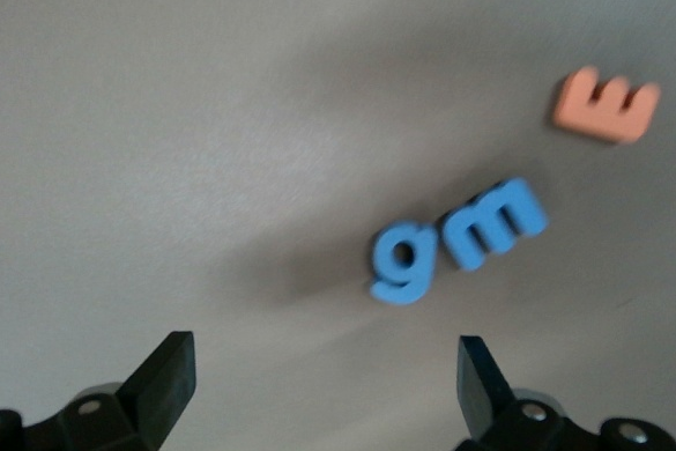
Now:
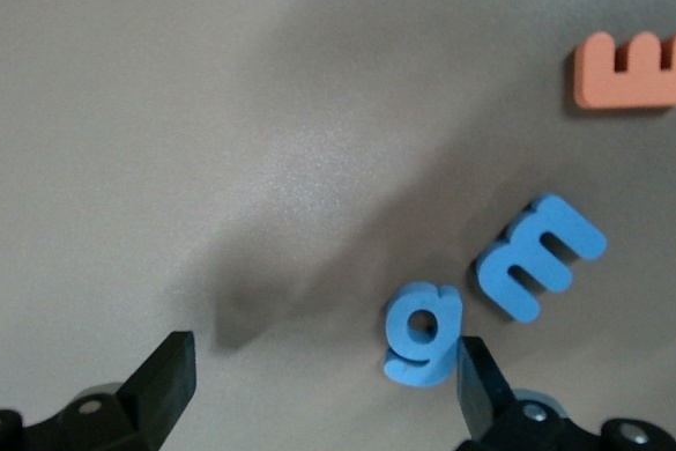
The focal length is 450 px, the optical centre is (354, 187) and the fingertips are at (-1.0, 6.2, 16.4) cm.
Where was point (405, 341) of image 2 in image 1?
[389, 266]
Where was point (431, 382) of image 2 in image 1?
[408, 300]
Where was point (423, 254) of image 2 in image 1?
[412, 199]
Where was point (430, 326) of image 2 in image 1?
[408, 257]
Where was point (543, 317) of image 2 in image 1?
[484, 270]
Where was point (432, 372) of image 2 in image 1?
[409, 293]
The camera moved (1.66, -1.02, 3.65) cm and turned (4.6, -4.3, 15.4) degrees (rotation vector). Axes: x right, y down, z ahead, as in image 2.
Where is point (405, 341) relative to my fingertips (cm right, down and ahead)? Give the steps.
In image 1: (389, 266)
Lens distortion: small
Corrected for the turn = (389, 266) rotated by (-4.6, 4.3, -15.4) degrees = (449, 287)
Disparity in y = 287 - 341 = -54 px
Pixels from centre = 287 - 187 = 100 px
Depth = (focal length · move down - pixels from centre · move ahead) / disparity = (450 · (-1.02) - 100 · 3.65) / (-54) = (-459 - 365) / (-54) = -824 / (-54) = 15.3 cm
Right of the camera = (x - centre x) · depth / focal length = (405 - 354) · 15.3 / 450 = 1.7 cm
Down from the camera = (y - centre y) · depth / focal length = (341 - 187) · 15.3 / 450 = 5.2 cm
From the fingertips = (right, down, depth) - fingertips = (1.7, 5.2, 15.3) - (-1.0, 6.2, 16.4) = (2.7, -1.0, -1.1) cm
If I closed now, would that point be between the fingertips? maybe
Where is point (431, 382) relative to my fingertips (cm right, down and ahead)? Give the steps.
In image 1: (408, 300)
Lens distortion: small
Corrected for the turn = (408, 300) rotated by (-4.6, 4.3, -15.4) degrees = (478, 317)
Disparity in y = 317 - 382 = -65 px
Pixels from centre = 317 - 187 = 130 px
Depth = (focal length · move down - pixels from centre · move ahead) / disparity = (450 · (-1.02) - 130 · 3.65) / (-65) = (-459 - 474.5) / (-65) = -933.5 / (-65) = 14.4 cm
Right of the camera = (x - centre x) · depth / focal length = (431 - 354) · 14.4 / 450 = 2.5 cm
Down from the camera = (y - centre y) · depth / focal length = (382 - 187) · 14.4 / 450 = 6.2 cm
From the fingertips = (right, down, depth) - fingertips = (2.5, 6.2, 14.4) - (-1.0, 6.2, 16.4) = (3.5, 0.0, -2.0) cm
If I closed now, would that point be between the fingertips? maybe
